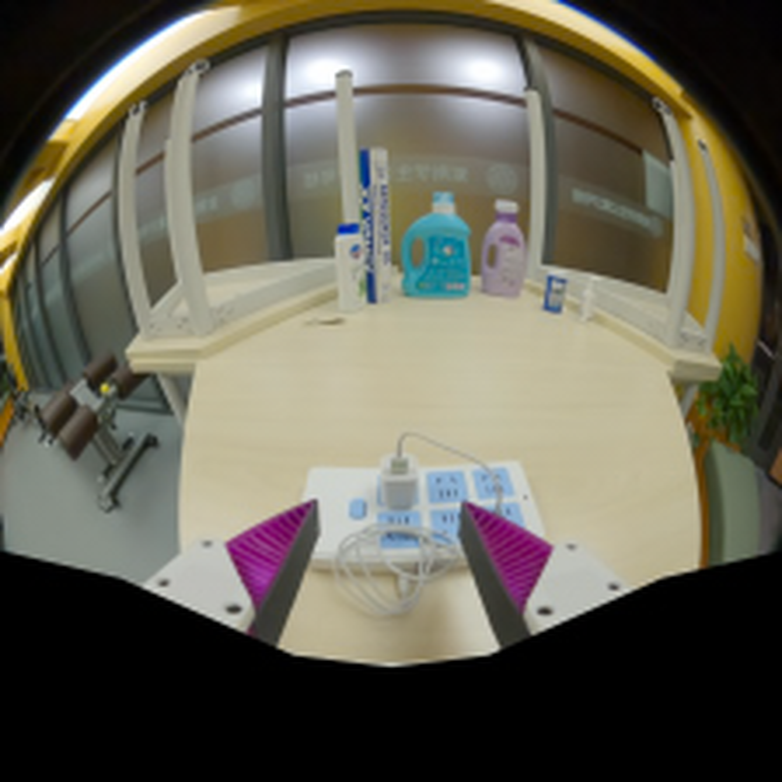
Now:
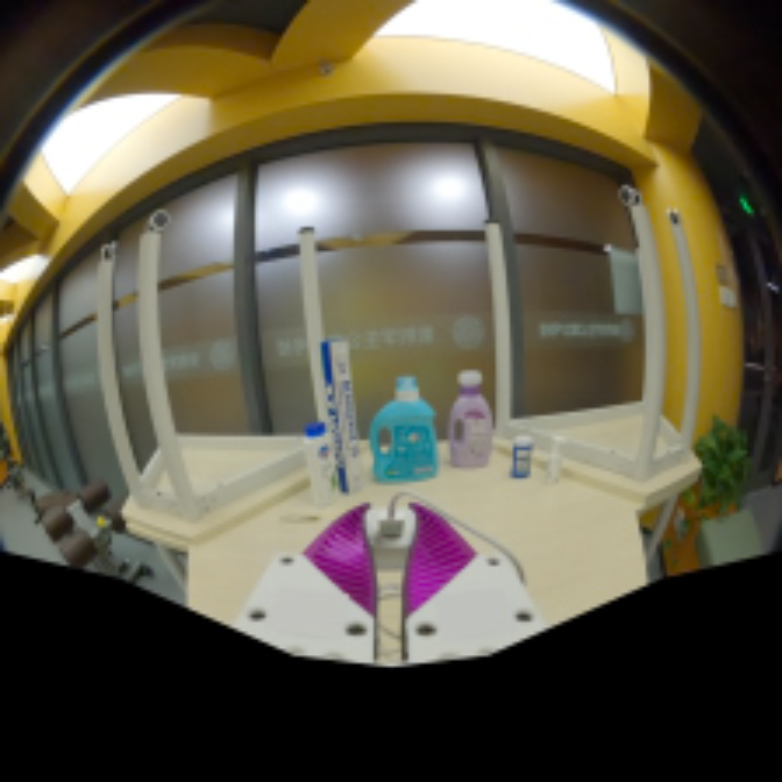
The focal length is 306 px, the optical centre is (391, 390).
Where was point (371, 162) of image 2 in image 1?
[410, 35]
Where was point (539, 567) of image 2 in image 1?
[581, 382]
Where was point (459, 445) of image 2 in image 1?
[491, 271]
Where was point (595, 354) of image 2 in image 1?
[624, 234]
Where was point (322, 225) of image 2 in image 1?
[358, 76]
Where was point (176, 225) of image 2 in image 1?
[199, 95]
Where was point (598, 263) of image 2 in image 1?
[632, 158]
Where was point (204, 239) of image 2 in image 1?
[230, 99]
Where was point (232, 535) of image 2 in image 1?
[247, 343]
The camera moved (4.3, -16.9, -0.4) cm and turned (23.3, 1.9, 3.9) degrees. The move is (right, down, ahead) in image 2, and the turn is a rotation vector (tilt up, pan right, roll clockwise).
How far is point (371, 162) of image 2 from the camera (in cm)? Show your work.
Match in image 1: (410, 35)
Lens distortion: too large to triangulate
Depth by eye: about 95.3 cm
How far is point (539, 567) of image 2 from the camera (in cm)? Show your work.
Match in image 1: (581, 382)
Lens distortion: too large to triangulate
Depth by eye: about 41.9 cm
